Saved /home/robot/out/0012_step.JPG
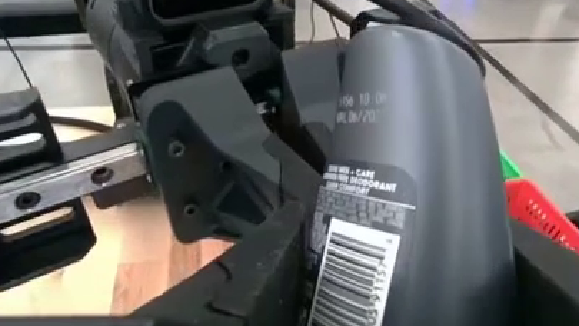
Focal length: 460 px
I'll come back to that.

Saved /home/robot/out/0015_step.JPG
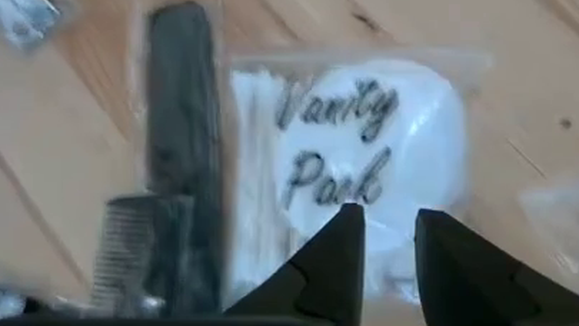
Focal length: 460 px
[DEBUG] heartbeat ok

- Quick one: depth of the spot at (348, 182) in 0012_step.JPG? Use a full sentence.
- The camera sees the spot at (348, 182) in 0012_step.JPG at a depth of 8.1 cm.
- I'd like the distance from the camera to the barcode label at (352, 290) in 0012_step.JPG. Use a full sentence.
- Looking through the camera, the barcode label at (352, 290) in 0012_step.JPG is about 7.6 cm away.
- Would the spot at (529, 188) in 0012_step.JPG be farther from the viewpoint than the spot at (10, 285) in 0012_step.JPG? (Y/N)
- Y
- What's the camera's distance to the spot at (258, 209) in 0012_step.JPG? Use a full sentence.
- The picture puts the spot at (258, 209) in 0012_step.JPG at a depth of 14.7 cm.
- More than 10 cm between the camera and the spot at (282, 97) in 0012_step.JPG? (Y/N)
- Y
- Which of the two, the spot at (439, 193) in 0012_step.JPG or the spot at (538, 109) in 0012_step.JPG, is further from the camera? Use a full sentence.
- Checking the spot at (439, 193) in 0012_step.JPG against the spot at (538, 109) in 0012_step.JPG, the farther from the camera turns out to be the spot at (538, 109) in 0012_step.JPG.
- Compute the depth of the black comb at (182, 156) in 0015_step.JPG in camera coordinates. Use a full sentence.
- The camera sees the black comb at (182, 156) in 0015_step.JPG at a depth of 18.5 cm.
